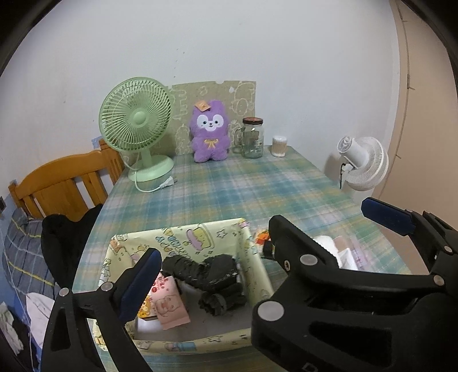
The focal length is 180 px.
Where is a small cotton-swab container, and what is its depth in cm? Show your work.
Position in the image: (279, 146)
Edge pixels: (277, 157), (280, 135)
Size in the image = sqrt((280 - 277)^2 + (157 - 135)^2) = 22 px
True size ≈ 8.3 cm
Depth = focal length * true size / size in the image = 180 * 8.3 / 22 = 67.9 cm
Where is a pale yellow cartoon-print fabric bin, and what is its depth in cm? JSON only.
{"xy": [200, 233], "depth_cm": 23.4}
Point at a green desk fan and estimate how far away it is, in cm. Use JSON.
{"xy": [137, 126], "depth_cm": 38.5}
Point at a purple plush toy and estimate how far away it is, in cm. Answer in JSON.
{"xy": [210, 132], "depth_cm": 56.1}
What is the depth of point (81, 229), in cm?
62.5
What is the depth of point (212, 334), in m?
0.188
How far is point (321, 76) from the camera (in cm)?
57.1
